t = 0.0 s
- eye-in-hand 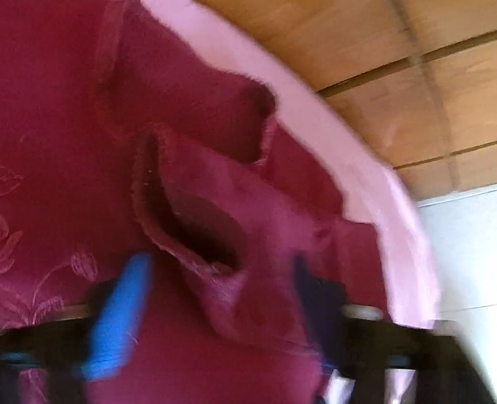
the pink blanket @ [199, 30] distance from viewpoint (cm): 21.9
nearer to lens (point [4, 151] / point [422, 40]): point [4, 151]
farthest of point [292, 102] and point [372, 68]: point [372, 68]
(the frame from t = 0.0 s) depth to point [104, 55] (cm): 12.6
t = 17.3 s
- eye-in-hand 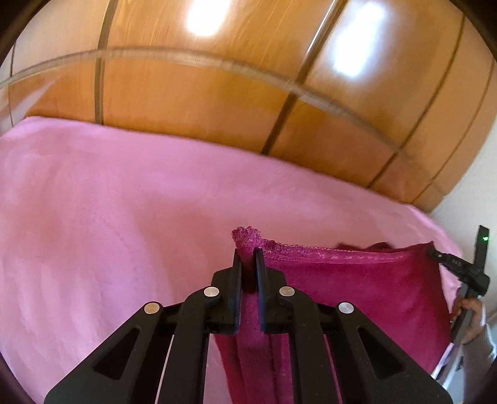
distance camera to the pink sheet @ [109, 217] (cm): 17.0
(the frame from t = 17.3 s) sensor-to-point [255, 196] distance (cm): 28.1
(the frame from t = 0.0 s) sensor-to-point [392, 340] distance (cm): 7.1
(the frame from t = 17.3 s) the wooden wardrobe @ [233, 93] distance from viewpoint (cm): 29.9
